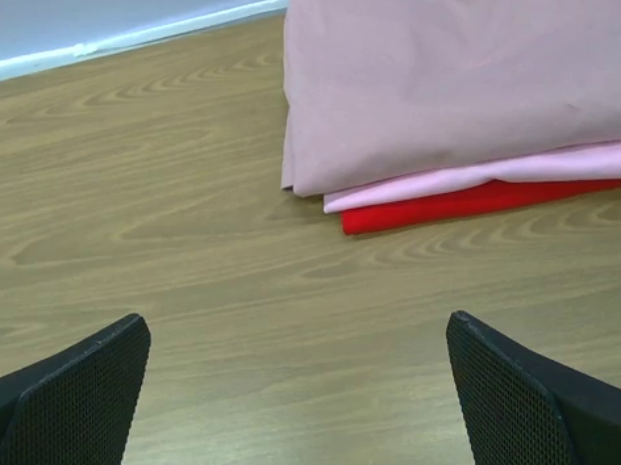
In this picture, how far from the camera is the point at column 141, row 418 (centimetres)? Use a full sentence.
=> From the viewpoint of this photo, the point at column 141, row 418 is 37.7 centimetres away.
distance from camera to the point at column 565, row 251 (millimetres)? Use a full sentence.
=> Along the camera's viewing axis, the point at column 565, row 251 is 372 millimetres out.
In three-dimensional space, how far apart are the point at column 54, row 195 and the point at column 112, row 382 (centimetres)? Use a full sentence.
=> Measured point to point, the point at column 54, row 195 and the point at column 112, row 382 are 42.9 centimetres apart.
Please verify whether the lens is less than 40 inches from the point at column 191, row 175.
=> yes
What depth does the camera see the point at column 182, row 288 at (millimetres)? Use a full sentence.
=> The point at column 182, row 288 appears at a camera distance of 421 millimetres.
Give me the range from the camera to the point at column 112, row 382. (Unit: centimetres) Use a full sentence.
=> The distance between the lens and the point at column 112, row 382 is 12.3 centimetres.
